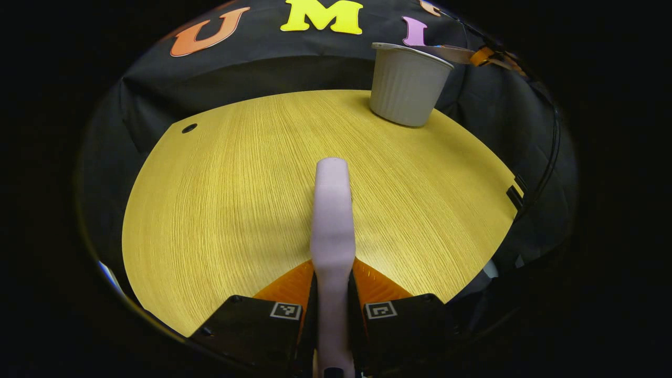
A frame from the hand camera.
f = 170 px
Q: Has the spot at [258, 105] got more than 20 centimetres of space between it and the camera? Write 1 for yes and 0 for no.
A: 1
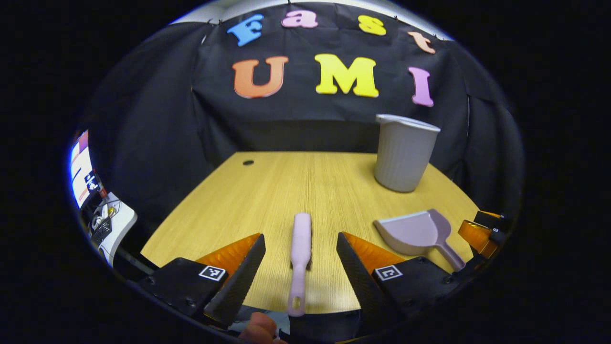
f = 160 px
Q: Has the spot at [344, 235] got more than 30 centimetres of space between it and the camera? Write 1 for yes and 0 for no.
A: 0
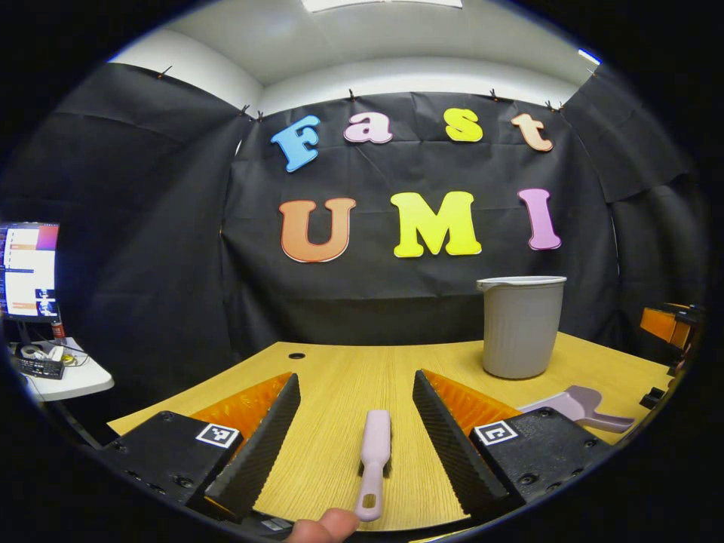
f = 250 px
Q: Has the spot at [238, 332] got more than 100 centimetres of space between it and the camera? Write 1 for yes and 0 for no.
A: 0
